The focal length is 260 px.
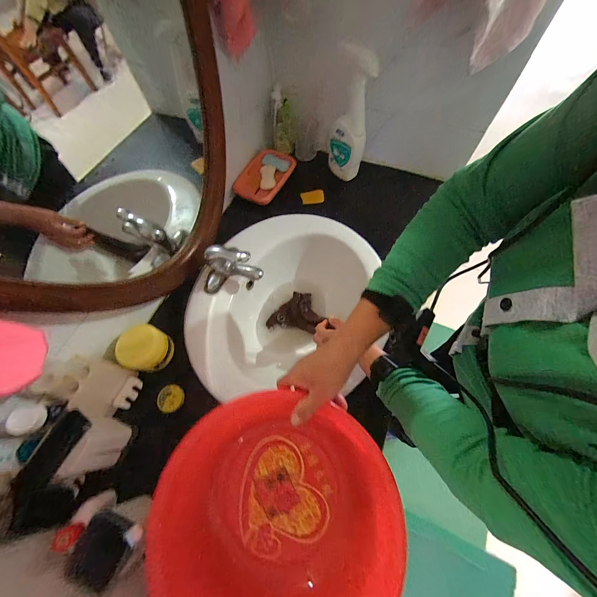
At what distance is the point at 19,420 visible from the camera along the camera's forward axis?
13.18 inches

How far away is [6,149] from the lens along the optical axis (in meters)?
0.671

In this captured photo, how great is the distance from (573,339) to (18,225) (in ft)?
3.323

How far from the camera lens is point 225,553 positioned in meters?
0.341

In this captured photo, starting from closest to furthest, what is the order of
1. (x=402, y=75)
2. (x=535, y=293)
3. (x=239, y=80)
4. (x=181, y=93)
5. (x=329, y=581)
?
1. (x=535, y=293)
2. (x=329, y=581)
3. (x=402, y=75)
4. (x=239, y=80)
5. (x=181, y=93)

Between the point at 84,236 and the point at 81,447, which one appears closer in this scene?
the point at 81,447

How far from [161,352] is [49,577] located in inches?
11.93

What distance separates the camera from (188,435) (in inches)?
12.97

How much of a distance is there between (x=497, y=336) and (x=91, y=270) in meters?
0.992

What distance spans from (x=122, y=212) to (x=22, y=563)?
0.604 metres

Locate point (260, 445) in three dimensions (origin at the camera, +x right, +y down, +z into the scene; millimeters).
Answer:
(-60, 228, 397)

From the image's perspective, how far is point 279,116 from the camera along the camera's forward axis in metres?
0.695

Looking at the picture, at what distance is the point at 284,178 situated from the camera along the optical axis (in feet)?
2.326

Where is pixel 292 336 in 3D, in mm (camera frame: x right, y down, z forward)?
(-16, 100, 666)

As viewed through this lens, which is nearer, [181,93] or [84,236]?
[84,236]

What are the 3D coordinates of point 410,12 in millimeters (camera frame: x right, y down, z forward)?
(195, -496, 442)

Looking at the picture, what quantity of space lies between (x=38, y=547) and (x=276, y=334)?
0.503 m

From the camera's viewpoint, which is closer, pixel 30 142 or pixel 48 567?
pixel 48 567

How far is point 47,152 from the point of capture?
30.91 inches

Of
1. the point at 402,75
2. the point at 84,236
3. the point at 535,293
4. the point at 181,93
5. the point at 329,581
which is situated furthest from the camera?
the point at 181,93

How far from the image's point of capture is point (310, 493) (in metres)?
0.380

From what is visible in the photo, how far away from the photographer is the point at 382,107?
0.616 metres

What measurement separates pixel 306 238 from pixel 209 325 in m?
0.311
